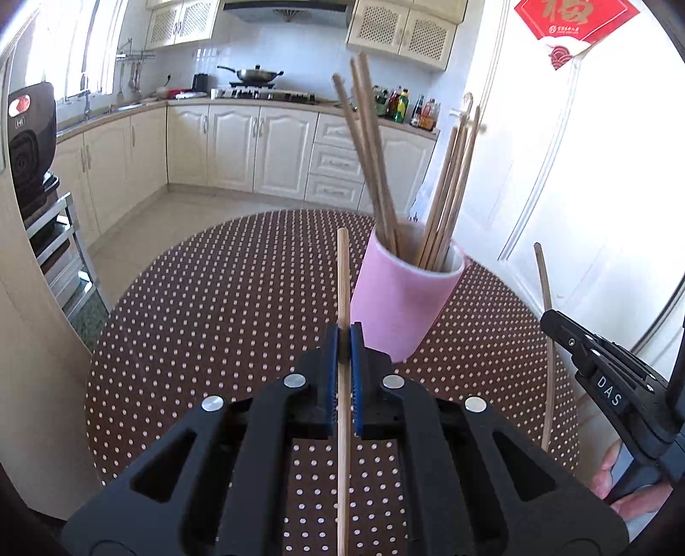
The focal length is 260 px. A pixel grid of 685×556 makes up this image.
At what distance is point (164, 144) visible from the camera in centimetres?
151.3

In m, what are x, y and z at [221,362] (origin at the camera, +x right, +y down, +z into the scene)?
(-0.106, 0.075, 0.208)

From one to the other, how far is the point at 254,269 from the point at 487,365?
292 mm

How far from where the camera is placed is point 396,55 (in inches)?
54.34

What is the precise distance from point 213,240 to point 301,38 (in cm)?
215.3

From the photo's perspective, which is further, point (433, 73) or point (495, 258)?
point (433, 73)

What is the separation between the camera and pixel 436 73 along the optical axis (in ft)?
5.033

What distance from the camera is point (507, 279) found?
52.1 centimetres

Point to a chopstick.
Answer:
(342, 278)

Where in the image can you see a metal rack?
(86,268)

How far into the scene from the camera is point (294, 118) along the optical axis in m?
1.483

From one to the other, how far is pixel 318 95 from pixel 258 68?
559 millimetres

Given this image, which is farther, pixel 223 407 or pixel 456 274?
pixel 456 274

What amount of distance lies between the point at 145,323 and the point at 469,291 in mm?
411

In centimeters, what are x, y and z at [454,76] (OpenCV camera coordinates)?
(74.9, -133.4, 127.2)

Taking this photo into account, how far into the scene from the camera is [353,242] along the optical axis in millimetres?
395

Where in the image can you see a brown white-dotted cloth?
(222, 307)

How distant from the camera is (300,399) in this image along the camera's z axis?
0.075 meters

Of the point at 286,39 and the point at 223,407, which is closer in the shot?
the point at 223,407

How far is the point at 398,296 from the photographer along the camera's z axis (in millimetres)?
192

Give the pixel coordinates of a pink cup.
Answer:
(402,301)
